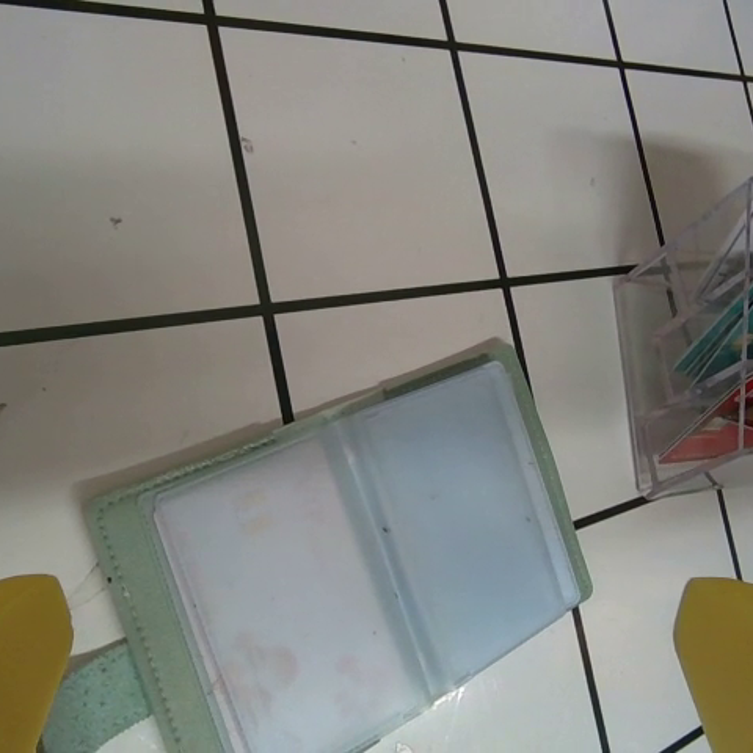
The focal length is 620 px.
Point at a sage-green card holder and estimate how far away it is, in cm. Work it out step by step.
Location: (316, 579)
Endpoints: (290, 424), (406, 719)
Apparent size = √((406 - 290)² + (719 - 424)²) = 317 px
True size ≈ 10.2 cm
Distance = focal length × true size / apparent size = 620 × 10.2 / 317 = 19.9 cm
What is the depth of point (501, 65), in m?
0.261
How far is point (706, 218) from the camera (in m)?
0.239
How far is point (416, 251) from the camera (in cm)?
22.9
